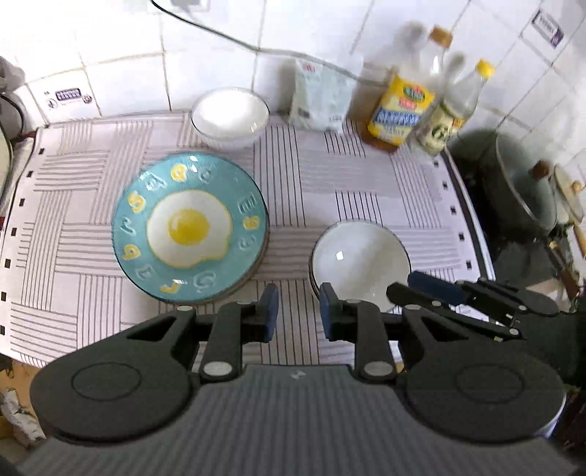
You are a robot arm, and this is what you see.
Question: Along the viewing direction, how far away is point column 293, row 78?
Answer: 42.5cm

Question: Does this frame include the egg-print plate? Return a boolean.
Answer: True

Question: Where in the image do you see a white bowl, and how far from the camera (in cm)? If it isn't there, say "not visible".
Answer: column 230, row 116, 43.0cm

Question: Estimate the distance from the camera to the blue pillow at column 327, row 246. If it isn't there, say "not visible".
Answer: not visible

